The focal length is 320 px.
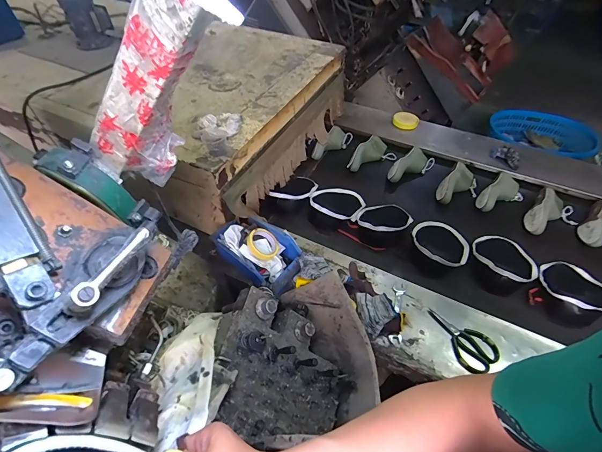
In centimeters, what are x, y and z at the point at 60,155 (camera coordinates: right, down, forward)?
(-24.3, -7.2, 32.4)

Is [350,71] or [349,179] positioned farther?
[350,71]

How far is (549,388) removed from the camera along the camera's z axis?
27.8 cm

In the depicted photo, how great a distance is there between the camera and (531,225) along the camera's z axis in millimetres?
1094

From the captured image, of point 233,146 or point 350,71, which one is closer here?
point 233,146

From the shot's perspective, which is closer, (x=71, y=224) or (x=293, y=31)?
(x=71, y=224)

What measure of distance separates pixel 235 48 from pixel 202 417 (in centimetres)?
126.6

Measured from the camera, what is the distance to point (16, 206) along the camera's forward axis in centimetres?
26.1

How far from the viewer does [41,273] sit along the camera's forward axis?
25.3cm

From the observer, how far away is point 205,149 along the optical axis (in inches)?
33.71

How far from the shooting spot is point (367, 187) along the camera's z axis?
122.5cm

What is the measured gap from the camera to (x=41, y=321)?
245mm

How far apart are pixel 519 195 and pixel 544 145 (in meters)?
1.303

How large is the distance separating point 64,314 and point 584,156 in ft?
8.832

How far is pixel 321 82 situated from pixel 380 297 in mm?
811

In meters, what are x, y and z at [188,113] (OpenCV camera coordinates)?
(-0.346, -0.346, 0.980)

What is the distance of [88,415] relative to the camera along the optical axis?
0.307m

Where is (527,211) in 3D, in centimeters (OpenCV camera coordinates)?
(81.0, -5.1, 114.3)

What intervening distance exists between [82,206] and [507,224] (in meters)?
1.239

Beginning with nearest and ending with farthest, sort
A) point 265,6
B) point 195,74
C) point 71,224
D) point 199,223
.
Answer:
point 71,224
point 199,223
point 195,74
point 265,6

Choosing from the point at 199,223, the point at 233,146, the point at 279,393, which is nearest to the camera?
the point at 279,393

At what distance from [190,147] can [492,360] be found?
0.948 m

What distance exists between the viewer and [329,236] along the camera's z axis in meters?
1.096
